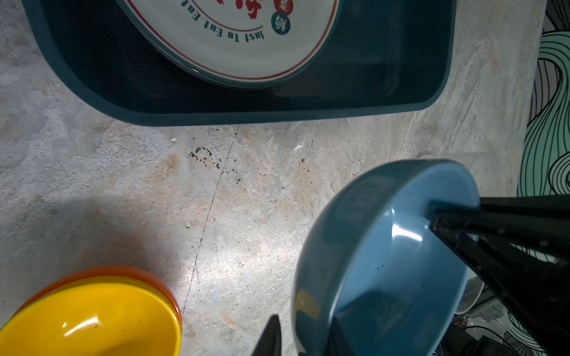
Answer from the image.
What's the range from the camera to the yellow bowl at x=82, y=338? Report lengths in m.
It's about 0.207 m away.
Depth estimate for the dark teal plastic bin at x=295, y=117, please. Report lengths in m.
Looks like 0.201 m.
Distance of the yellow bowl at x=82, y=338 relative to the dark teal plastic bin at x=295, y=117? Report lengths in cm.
Somewhere around 25.8 cm.
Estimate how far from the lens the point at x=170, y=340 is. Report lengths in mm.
It's 197 mm away.
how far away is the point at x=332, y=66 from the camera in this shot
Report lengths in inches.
Roughly 11.2 in from the viewpoint.
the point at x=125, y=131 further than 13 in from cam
no
